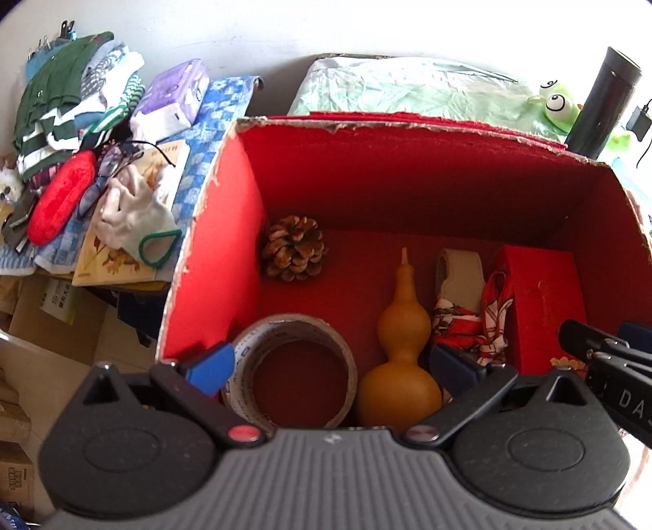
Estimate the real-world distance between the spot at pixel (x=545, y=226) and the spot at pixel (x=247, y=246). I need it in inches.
10.8 inches
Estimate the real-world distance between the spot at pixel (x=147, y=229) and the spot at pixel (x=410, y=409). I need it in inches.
11.6 inches
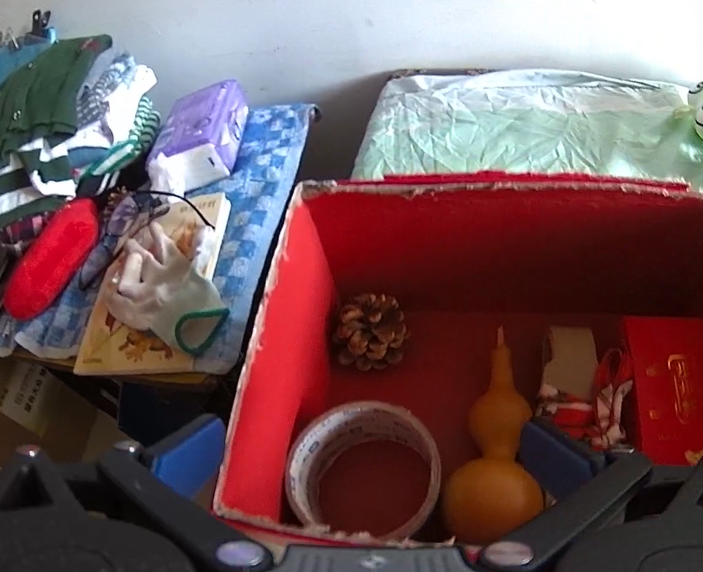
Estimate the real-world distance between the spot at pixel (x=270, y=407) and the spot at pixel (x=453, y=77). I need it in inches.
20.7 inches
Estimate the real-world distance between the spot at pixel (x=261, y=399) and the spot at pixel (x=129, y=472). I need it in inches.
5.0 inches
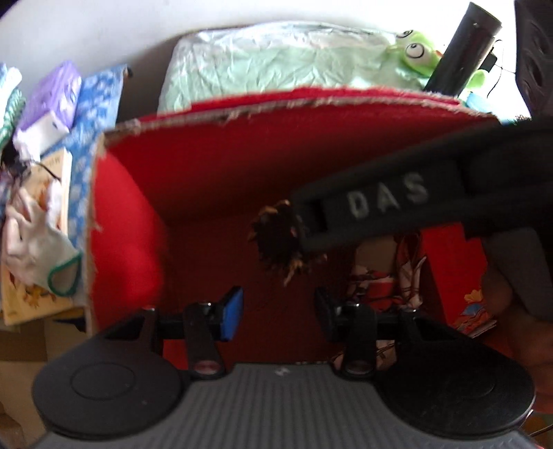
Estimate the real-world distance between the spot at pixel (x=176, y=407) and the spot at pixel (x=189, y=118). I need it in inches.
4.6 inches
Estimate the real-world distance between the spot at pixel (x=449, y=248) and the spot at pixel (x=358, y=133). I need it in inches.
5.2 inches
